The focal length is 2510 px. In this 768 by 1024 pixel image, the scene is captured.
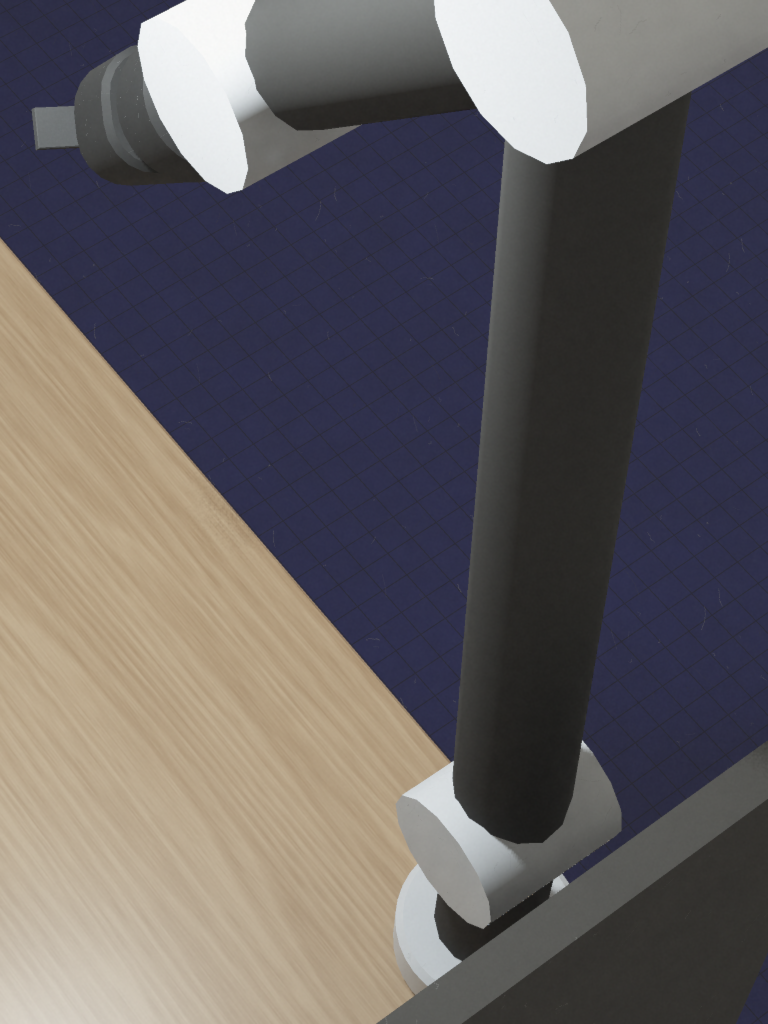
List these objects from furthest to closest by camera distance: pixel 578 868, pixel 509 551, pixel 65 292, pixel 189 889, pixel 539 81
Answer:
pixel 65 292 → pixel 578 868 → pixel 189 889 → pixel 509 551 → pixel 539 81

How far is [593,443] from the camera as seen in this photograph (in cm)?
96.0

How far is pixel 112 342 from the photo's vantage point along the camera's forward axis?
2768mm

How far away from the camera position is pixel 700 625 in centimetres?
260.8

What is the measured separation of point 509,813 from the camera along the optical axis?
1210mm

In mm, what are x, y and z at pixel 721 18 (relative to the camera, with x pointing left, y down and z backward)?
(-105, -154, -781)

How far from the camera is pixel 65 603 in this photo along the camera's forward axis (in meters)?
1.522

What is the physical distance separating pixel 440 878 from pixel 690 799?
27.5 centimetres

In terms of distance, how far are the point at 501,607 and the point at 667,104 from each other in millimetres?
308

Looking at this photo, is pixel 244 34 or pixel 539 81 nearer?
pixel 539 81

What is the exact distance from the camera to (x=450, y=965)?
4.500ft

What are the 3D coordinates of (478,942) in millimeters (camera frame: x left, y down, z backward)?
(-51, 231, -1343)

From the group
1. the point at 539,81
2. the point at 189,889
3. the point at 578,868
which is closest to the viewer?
the point at 539,81

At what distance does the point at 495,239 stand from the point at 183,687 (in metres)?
1.455

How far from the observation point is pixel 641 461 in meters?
2.714

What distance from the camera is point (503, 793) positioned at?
3.918 feet

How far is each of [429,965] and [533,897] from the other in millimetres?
100

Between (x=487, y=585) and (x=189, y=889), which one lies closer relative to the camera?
(x=487, y=585)

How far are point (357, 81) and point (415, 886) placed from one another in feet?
1.981

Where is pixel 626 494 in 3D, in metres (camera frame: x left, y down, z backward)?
(-0.260, -0.019, -2.690)

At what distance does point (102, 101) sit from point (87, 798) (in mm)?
480

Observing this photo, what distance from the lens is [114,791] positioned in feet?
4.780
